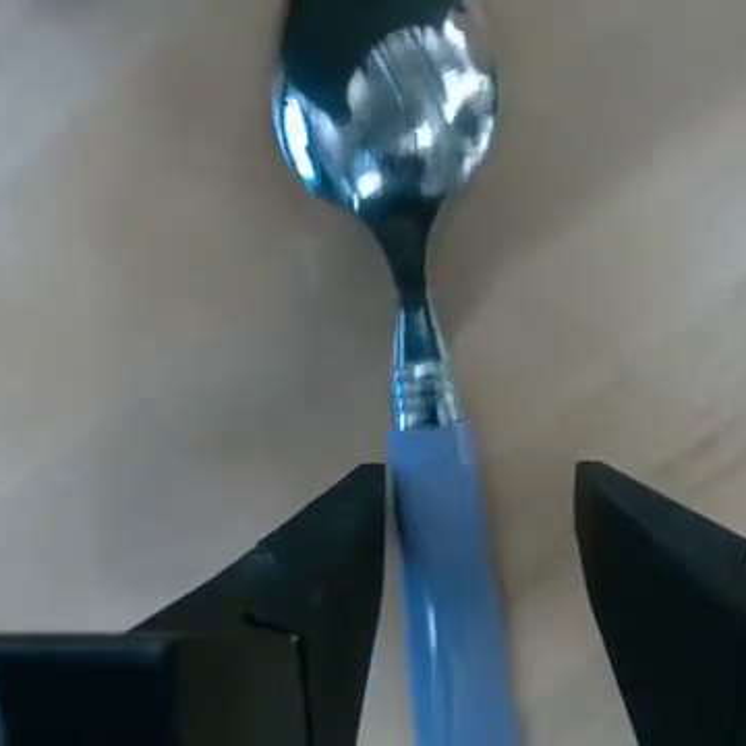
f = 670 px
To bring the fingertips to the lavender-blue handle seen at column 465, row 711, the gripper must move 0.3 cm to the left, 3.4 cm down and 1.2 cm back.
Getting the TCP in line with the spoon takes 1.6 cm to the left and 6.4 cm up.
In the gripper's forward direction, the gap from the tips to the spoon measures 1.2 cm.
